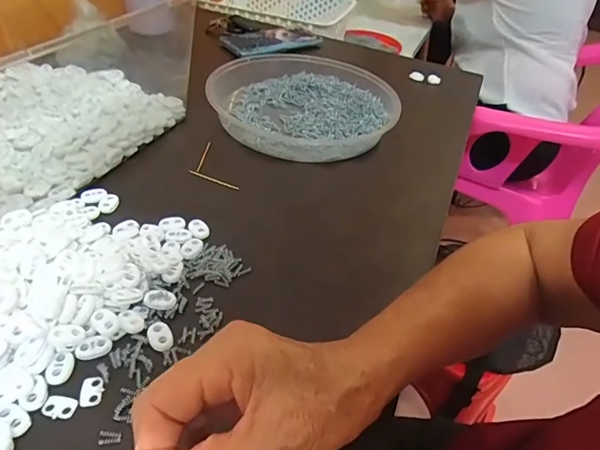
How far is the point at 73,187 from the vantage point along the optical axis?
0.406 metres

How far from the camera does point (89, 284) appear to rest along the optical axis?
303 millimetres

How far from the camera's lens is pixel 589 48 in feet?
3.795

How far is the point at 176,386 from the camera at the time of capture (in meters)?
0.184

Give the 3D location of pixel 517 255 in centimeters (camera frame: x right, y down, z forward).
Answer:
(15.0, 2.1, 29.9)

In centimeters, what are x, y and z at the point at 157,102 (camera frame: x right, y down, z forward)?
(-17.0, -14.6, 51.9)

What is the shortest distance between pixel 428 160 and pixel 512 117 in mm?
498

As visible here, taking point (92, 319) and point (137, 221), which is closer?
point (92, 319)

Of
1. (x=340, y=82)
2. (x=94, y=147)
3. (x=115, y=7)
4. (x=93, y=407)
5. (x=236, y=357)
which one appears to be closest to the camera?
(x=236, y=357)

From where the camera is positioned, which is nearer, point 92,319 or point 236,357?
point 236,357

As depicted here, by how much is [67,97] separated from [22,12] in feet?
0.712

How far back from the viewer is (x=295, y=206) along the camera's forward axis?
428 millimetres

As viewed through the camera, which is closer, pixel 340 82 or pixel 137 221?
pixel 137 221

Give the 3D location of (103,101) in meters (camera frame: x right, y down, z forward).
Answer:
(-0.219, -0.138, 0.486)

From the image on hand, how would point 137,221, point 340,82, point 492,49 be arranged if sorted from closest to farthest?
1. point 137,221
2. point 340,82
3. point 492,49

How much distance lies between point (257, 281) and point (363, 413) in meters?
0.172

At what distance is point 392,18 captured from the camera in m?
1.296

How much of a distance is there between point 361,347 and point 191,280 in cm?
17.1

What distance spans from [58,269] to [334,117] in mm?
354

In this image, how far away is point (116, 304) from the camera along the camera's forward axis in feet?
1.013

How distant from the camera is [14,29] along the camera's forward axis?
1.938ft

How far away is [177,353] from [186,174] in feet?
0.701

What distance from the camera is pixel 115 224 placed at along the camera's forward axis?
38.3 centimetres
